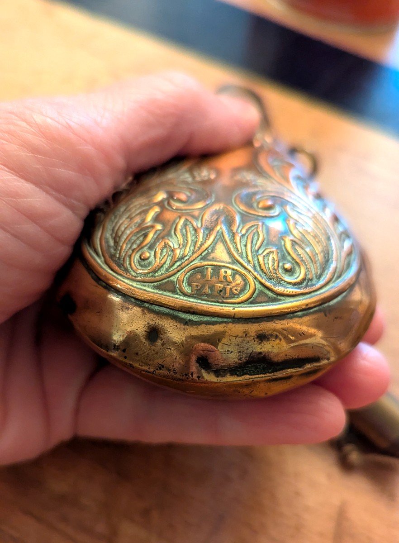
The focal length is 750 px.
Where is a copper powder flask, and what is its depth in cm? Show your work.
Position in the image: (220, 274)
Edge pixels: (62, 283), (368, 272)
Size in pixels = sqrt((368 - 62)^2 + (283 - 272)^2) = 306 px
True size: about 8.3 cm
Distance from the camera = focal length * true size / size in pixels = 750 * 8.3 / 306 = 20.3 cm
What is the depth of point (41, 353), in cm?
24.7
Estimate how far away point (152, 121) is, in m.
0.24
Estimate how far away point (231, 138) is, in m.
0.26
